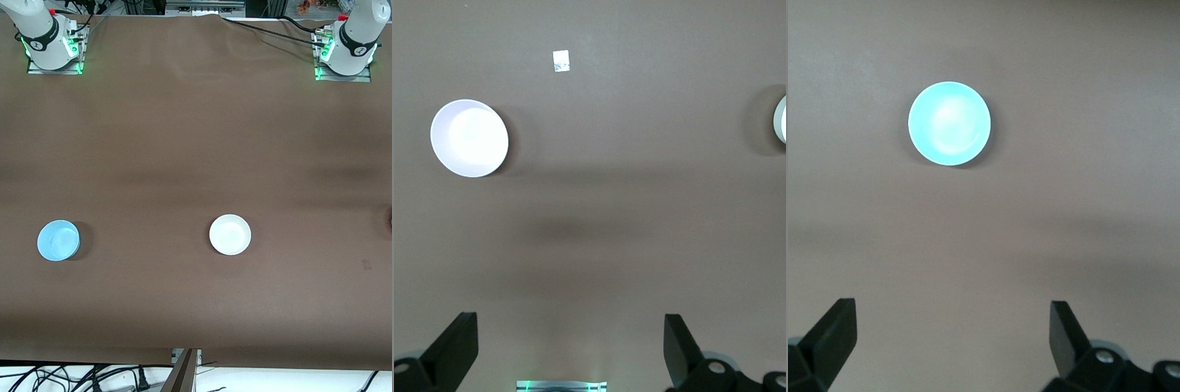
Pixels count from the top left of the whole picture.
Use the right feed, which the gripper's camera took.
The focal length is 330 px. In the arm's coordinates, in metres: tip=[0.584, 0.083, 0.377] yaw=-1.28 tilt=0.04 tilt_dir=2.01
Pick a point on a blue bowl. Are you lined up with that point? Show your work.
Blue bowl: at (950, 123)
Where the gripper would land: (977, 195)
Gap right in the image ≈ -0.041 m
Gap up in the image ≈ 0.117 m
Image right, in the arm's axes = (cos(yaw), sin(yaw)) = (cos(-1.28), sin(-1.28)) = (0.287, -0.958)
Image up, in the arm's axes = (-sin(yaw), cos(yaw)) = (0.958, 0.287)
Move = gap right × image right + gap up × image up = -0.041 × (0.287, -0.958) + 0.117 × (0.958, 0.287) = (0.100, 0.073) m
Goal = tip + move = (0.584, 0.083) + (0.100, 0.073) = (0.684, 0.156) m
Length of the move = √(0.100² + 0.073²) = 0.124 m
Lined up (within 0.02 m)? 0.124 ≥ 0.02, so no
